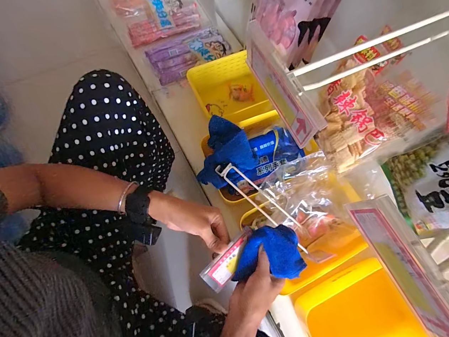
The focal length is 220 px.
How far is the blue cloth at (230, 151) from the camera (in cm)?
57.5
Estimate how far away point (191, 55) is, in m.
0.789
